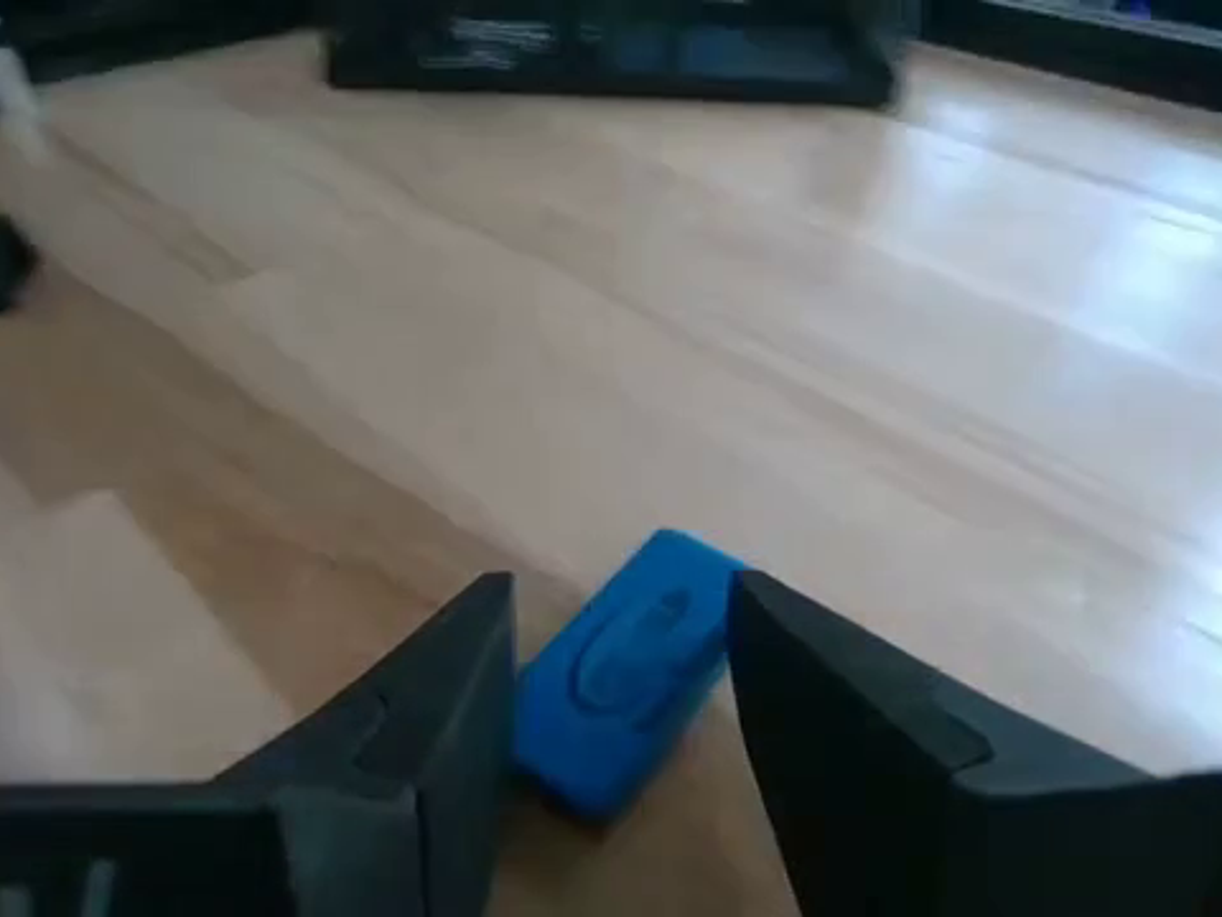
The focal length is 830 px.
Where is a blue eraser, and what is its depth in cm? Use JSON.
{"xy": [622, 668], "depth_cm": 10.4}
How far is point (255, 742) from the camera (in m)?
0.103
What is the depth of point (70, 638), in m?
0.113
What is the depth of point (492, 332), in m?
0.172
